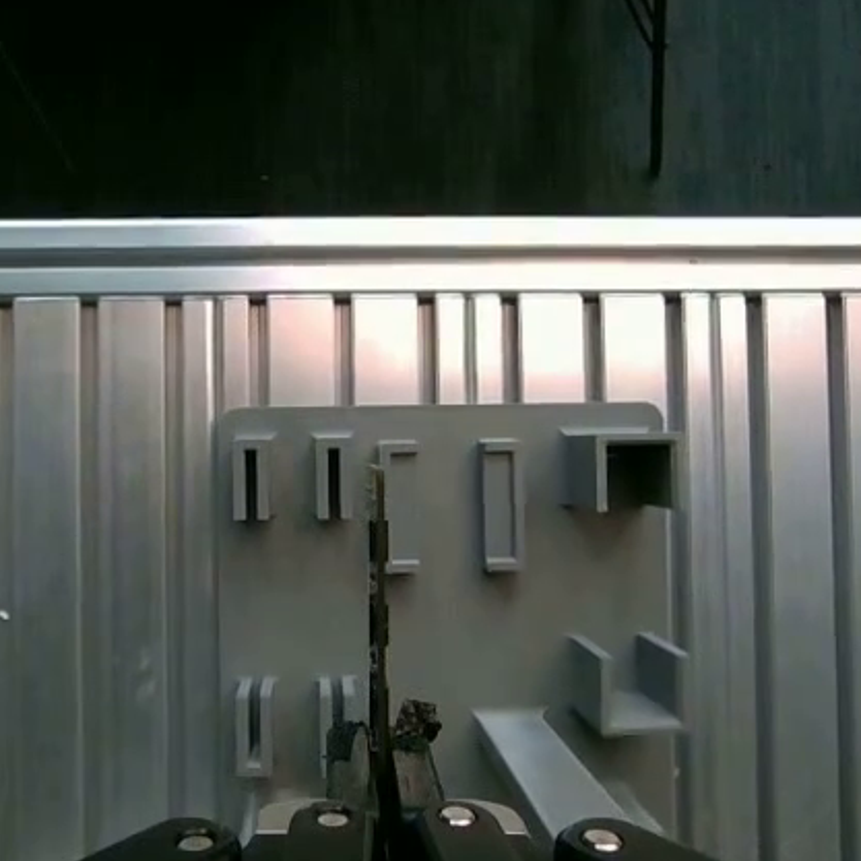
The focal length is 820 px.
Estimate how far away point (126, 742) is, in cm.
37.7
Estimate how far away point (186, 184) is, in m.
1.201
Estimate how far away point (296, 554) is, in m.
0.376
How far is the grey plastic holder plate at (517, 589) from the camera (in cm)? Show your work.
Physical size ≈ 20.7 cm
Opposite edges: (221, 617), (667, 612)
Size in the image = √((667 - 221)² + (617 - 612)²) = 446 px
Depth = focal length × physical size / size in the image = 820 × 20.7 / 446 = 38.1 cm
